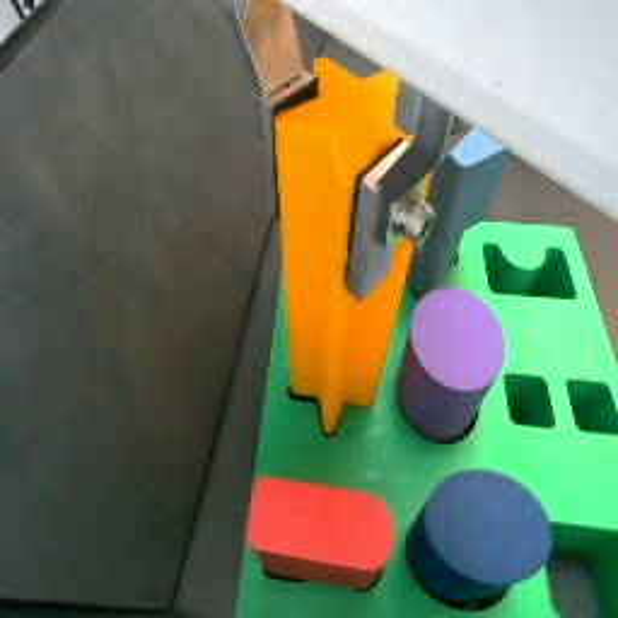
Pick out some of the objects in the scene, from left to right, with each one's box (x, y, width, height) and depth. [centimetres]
green board with holes: [237, 225, 381, 393], 23.7 cm
red block: [246, 478, 147, 111], 16.3 cm
purple cylinder: [396, 287, 109, 155], 19.9 cm
dark blue cylinder: [406, 471, 147, 135], 16.0 cm
blue-gray block: [408, 128, 99, 169], 20.5 cm

